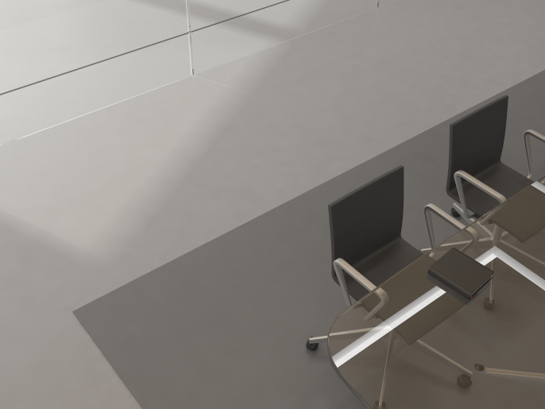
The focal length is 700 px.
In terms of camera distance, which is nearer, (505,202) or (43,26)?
(505,202)

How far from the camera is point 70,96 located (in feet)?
14.9

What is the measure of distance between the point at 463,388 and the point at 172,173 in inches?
96.0

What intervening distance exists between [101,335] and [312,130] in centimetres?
198

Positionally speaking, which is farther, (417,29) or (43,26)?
(417,29)

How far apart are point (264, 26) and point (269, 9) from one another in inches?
5.4

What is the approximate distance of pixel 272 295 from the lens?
3.50 meters

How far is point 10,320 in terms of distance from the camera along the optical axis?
338 centimetres

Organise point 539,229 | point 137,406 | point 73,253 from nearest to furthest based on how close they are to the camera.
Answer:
1. point 539,229
2. point 137,406
3. point 73,253

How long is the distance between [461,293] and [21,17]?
2.97 meters

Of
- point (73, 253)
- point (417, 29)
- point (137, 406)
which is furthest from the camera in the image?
point (417, 29)

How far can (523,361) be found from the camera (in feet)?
7.66

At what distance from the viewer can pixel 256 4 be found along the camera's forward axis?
5.10 metres

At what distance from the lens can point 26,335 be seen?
10.9 ft

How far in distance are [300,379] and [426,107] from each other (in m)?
2.38

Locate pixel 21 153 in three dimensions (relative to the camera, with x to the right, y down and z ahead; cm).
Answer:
(-155, -32, 437)

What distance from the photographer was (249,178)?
4.20m

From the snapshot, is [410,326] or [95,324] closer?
[410,326]

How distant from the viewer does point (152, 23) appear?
4.64 m

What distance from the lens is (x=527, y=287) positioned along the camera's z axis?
2584 millimetres

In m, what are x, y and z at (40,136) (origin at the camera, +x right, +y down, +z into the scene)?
(-1.48, -0.44, 4.51)

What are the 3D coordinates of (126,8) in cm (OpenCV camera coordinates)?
(-93, -125, 445)

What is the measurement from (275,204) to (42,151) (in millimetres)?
1526
